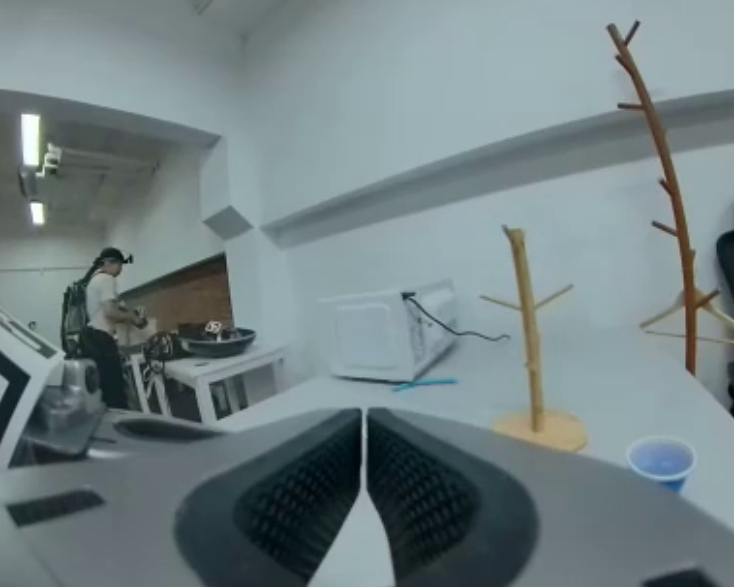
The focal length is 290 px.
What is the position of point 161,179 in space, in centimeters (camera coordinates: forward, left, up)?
(288.3, 246.8, 132.0)

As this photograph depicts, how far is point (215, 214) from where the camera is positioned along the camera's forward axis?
68.25 inches

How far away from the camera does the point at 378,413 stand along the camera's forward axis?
0.100 meters

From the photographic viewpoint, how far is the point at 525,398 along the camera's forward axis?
0.564 metres

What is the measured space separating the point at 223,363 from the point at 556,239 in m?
1.554

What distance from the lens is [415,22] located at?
3.431 ft

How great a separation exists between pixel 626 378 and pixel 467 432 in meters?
0.681

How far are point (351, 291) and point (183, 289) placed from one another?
2.281m

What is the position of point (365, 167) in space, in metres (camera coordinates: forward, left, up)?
(1.300, 0.008, 0.598)

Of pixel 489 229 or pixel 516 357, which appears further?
pixel 489 229

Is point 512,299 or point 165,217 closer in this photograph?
point 512,299

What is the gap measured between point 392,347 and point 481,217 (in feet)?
2.429

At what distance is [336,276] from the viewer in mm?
1637

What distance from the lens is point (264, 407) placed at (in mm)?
737

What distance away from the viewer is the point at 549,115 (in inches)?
33.01

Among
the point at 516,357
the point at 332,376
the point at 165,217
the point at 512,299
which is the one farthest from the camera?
the point at 165,217

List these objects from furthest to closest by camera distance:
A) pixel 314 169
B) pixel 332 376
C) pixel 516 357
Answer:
pixel 314 169 > pixel 332 376 > pixel 516 357

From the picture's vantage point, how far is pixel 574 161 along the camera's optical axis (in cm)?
92.6

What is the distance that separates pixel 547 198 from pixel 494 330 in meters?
0.580

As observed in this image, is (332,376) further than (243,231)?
No

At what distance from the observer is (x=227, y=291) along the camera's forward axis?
91.89 inches

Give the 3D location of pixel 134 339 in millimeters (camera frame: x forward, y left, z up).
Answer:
(2201, 2067, -458)

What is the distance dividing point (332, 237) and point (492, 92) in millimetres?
1088
